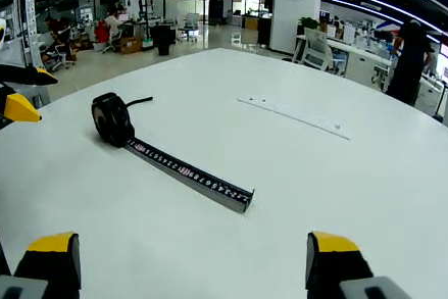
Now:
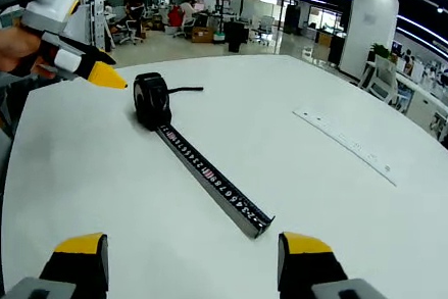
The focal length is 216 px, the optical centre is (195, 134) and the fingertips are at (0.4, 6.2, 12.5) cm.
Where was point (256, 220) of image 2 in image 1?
[240, 197]
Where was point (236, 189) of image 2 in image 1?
[213, 177]
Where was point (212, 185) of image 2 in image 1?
[192, 180]
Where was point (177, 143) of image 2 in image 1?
[147, 152]
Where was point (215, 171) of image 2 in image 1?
[190, 167]
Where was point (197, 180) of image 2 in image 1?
[177, 179]
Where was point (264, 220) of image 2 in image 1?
[247, 195]
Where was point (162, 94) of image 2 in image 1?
[122, 111]
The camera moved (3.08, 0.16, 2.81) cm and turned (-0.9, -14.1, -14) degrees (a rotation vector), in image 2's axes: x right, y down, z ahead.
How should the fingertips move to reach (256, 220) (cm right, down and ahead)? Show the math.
Same point in image 1: (240, 197)
Lens distortion: too large to triangulate
Estimated depth ~ 21.1 cm
Right of the camera ~ 6.6 cm
Down from the camera ~ 9.2 cm
Offset = (right, down, depth) - fingertips = (6.6, 9.2, 21.1) - (0.4, 6.2, 12.5) = (6.2, 3.0, 8.6) cm
Would closing now pinch that exact spot? no
